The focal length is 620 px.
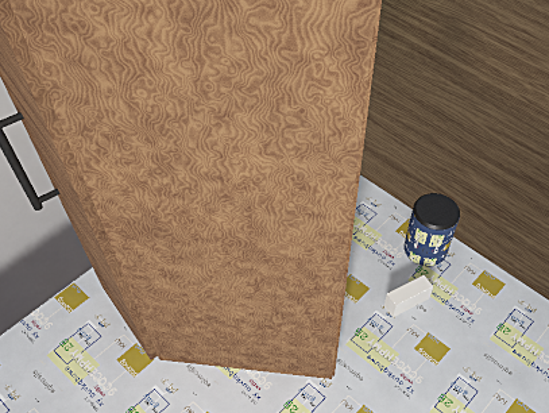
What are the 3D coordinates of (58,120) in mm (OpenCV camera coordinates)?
(-189, -75, 567)

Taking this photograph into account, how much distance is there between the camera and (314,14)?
0.439m

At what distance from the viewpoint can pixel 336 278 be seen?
27.28 inches

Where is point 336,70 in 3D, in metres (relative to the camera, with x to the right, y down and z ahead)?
(0.047, -0.101, 0.472)

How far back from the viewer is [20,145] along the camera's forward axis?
1237 mm

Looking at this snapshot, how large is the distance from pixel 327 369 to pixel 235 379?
0.139 m

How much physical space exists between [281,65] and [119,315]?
63.3 centimetres

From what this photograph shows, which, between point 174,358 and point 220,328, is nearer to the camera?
point 220,328

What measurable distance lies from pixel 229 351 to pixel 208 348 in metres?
0.031

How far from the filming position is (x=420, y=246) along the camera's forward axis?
99.1 centimetres

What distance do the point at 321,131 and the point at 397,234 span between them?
58.8cm

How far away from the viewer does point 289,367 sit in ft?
2.938

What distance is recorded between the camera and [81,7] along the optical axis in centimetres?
46.6

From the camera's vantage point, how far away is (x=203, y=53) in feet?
1.575

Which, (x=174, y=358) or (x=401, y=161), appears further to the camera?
(x=401, y=161)

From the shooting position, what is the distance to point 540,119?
2.504 metres

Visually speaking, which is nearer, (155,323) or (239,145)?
(239,145)
